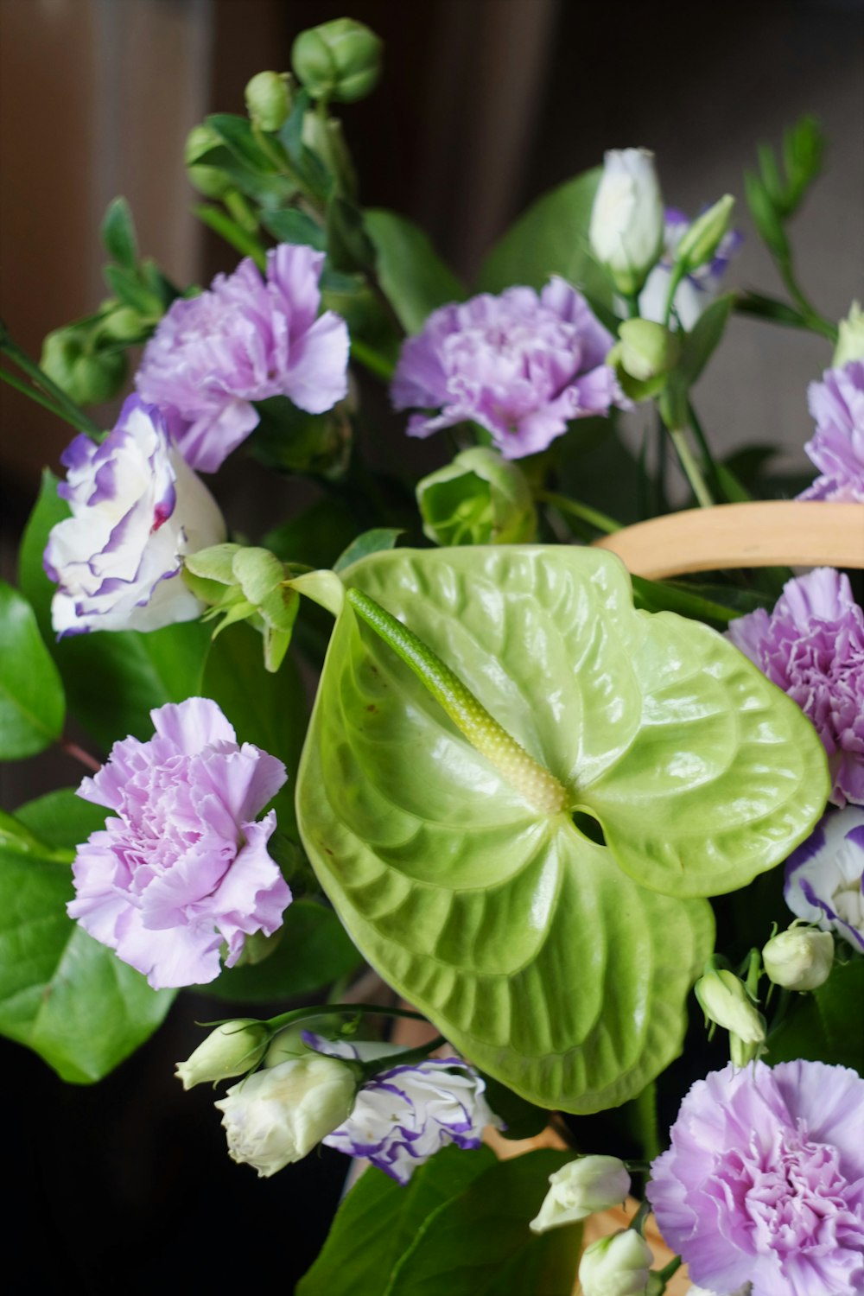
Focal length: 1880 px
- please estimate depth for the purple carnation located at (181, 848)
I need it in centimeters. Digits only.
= 39.4
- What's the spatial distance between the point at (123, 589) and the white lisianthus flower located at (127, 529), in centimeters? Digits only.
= 1.5
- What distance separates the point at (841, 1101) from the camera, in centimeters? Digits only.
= 39.6
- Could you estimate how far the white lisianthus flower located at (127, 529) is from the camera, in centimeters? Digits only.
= 43.5
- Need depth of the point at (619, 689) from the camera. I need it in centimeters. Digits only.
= 41.8
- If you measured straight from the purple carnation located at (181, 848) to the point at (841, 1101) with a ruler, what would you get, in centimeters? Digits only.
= 14.9
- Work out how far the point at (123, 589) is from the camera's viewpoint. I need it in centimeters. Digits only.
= 43.0
